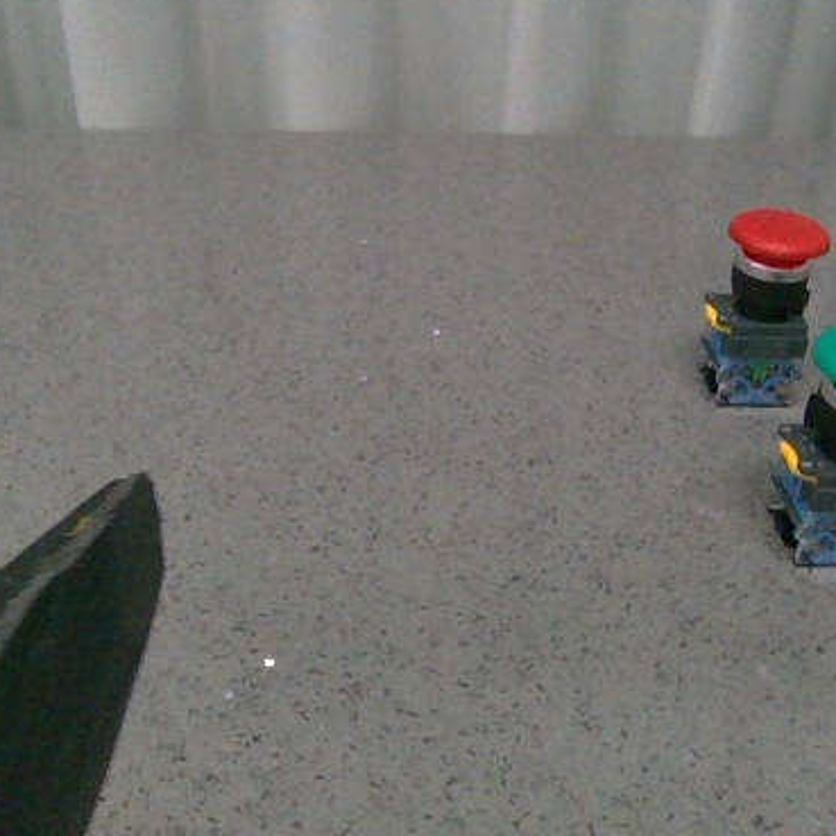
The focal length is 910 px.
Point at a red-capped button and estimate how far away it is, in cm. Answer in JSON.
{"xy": [775, 236], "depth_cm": 34.6}
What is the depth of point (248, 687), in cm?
25.6
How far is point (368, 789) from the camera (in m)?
0.229
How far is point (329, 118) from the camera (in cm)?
67.2
